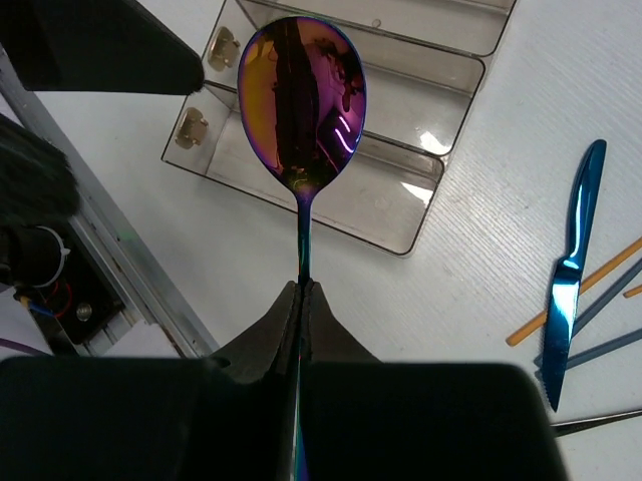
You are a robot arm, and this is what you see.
[request] Report the longest visible dimension of the blue knife at (567, 278).
[reply] 20.2 cm.
